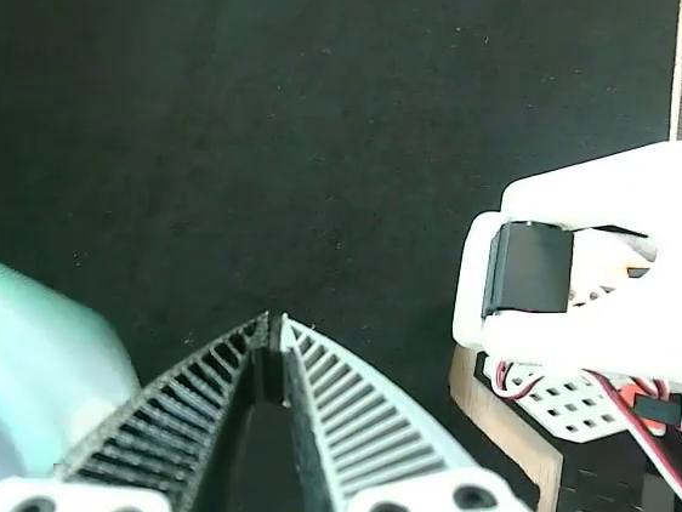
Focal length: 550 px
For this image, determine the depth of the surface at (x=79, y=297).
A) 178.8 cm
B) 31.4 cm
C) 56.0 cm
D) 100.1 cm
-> B)
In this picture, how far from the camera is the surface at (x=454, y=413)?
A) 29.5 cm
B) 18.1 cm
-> A)
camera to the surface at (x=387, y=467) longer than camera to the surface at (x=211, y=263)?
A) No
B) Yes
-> A)
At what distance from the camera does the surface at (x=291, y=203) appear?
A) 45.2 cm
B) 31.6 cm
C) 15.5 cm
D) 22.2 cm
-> B)
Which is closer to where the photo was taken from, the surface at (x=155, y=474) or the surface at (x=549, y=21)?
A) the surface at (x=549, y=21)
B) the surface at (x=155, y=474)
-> B)
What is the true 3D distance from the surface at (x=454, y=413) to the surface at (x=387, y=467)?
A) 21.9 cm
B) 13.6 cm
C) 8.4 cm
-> A)
